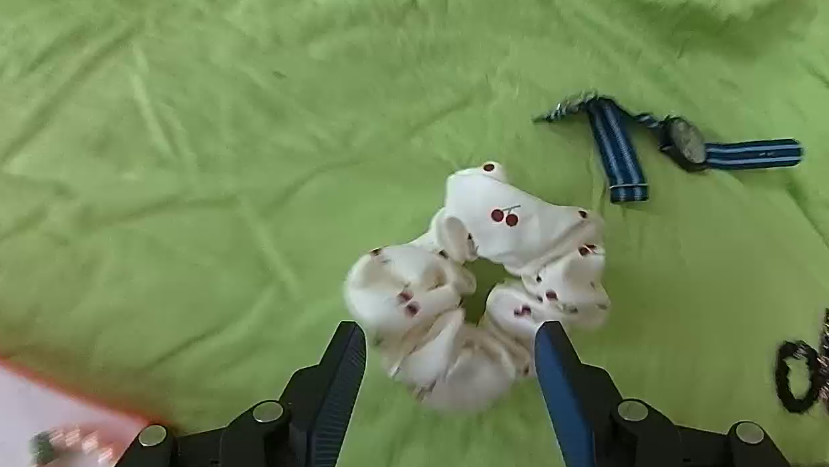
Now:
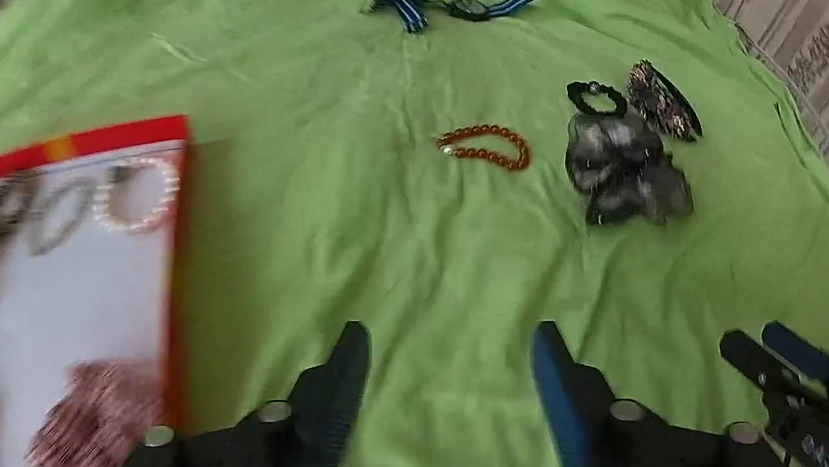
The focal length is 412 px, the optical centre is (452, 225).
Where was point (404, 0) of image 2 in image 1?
[610, 114]
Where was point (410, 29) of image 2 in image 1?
[617, 195]
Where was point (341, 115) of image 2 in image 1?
[474, 439]
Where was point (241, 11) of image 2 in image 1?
[299, 43]
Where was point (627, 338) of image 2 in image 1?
out of view
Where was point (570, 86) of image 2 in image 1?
[781, 349]
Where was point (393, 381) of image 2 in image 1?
out of view
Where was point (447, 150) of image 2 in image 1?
out of view
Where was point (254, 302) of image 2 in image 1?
out of view
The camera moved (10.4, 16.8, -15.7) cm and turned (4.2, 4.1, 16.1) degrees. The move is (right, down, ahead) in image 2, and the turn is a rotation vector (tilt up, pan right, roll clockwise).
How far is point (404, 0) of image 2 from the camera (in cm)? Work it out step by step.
Same point in image 1: (610, 114)
Lens distortion: too large to triangulate
Estimated depth ≈ 38.0 cm
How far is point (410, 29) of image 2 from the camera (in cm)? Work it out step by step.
Same point in image 1: (617, 195)
Lens distortion: too large to triangulate
Estimated depth ≈ 36.6 cm
